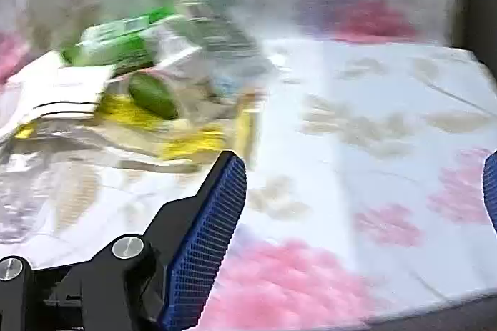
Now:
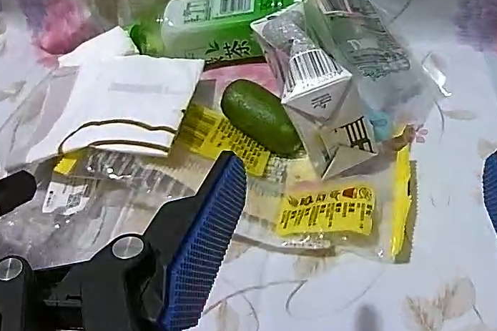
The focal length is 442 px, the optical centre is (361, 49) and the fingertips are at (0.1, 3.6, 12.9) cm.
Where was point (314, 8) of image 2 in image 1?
[185, 18]
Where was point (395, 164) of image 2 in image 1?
[242, 112]
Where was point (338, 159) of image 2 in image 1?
[201, 111]
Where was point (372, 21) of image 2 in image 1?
[229, 24]
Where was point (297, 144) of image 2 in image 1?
[175, 107]
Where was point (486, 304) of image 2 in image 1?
[303, 192]
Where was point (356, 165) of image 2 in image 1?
[214, 115]
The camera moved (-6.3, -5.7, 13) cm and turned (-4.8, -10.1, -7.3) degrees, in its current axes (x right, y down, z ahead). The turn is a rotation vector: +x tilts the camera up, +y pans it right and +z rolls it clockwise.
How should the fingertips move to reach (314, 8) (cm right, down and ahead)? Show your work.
In image 1: (185, 18)
Lens distortion: too large to triangulate
Depth by eye ≈ 31.1 cm
Right of the camera = (x − centre x) × depth / focal length = (314 − 361) × 31.1 / 442 = -3.3 cm
Down from the camera = (y − centre y) × depth / focal length = (8 − 49) × 31.1 / 442 = -2.9 cm
From the fingertips = (right, down, depth) − fingertips = (-3.3, -2.9, 31.1) − (0.1, 3.6, 12.9) = (-3.4, -6.5, 18.2) cm
Between the fingers? no
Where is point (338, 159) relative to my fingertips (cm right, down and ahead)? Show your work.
In image 1: (201, 111)
Lens distortion: small
With the camera's turn undone = (201, 111) rotated by (4.8, 10.1, 7.3) degrees = (281, 57)
Parallax in y = 57 − 159 = -102 px
Pixels from centre = 57 − 49 = 8 px
Depth = (focal length × move down − pixels from centre × move ahead) / parallax = (442 × (-5.7) − 8 × 13) / (-102) = (-2519.4 − 104) / (-102) = -2623.4 / (-102) = 25.7 cm
Right of the camera = (x − centre x) × depth / focal length = (338 − 361) × 25.7 / 442 = -1.3 cm
Down from the camera = (y − centre y) × depth / focal length = (159 − 49) × 25.7 / 442 = 6.4 cm
From the fingertips = (right, down, depth) − fingertips = (-1.3, 6.4, 25.7) − (0.1, 3.6, 12.9) = (-1.4, 2.8, 12.8) cm
Between the fingers? no
